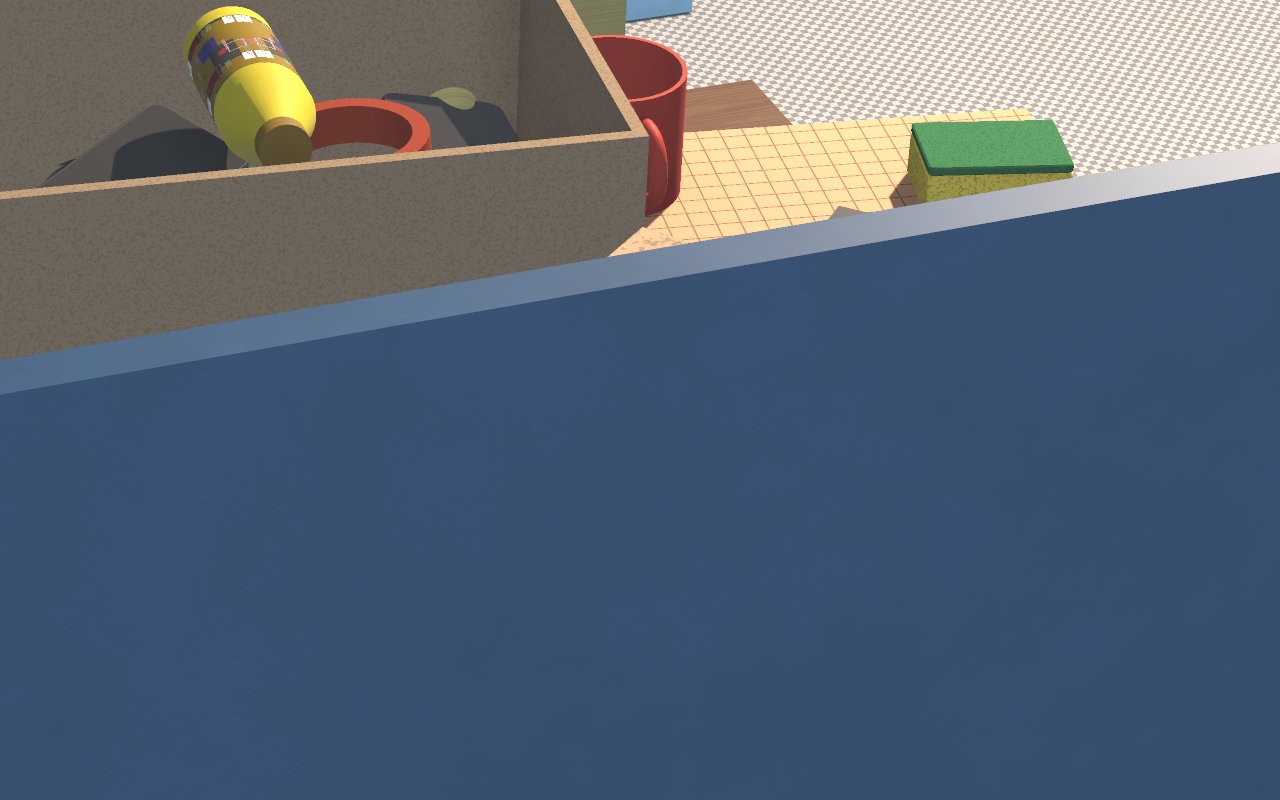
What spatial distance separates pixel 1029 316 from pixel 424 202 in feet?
2.341

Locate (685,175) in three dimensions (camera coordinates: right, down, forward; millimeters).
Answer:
(29, -145, 2296)

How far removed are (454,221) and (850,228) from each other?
733mm

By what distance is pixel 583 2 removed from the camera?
262.4cm

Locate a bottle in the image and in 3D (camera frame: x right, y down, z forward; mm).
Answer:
(250, 87), at (-217, -174, 1986)

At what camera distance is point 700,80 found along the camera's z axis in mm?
3998

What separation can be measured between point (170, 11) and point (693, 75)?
1.900 m

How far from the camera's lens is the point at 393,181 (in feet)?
6.412

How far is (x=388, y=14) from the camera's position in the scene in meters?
2.185

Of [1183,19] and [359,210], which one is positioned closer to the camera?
[359,210]

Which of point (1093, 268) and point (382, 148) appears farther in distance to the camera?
point (382, 148)

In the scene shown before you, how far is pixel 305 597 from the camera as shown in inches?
49.04

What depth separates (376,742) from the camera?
50.93 inches

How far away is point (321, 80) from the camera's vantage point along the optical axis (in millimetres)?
2197

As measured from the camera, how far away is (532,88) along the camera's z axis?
2202 millimetres

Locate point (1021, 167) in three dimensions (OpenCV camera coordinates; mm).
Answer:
(241, -147, 2253)

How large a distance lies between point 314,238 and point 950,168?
18.73 inches

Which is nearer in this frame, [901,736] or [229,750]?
[229,750]
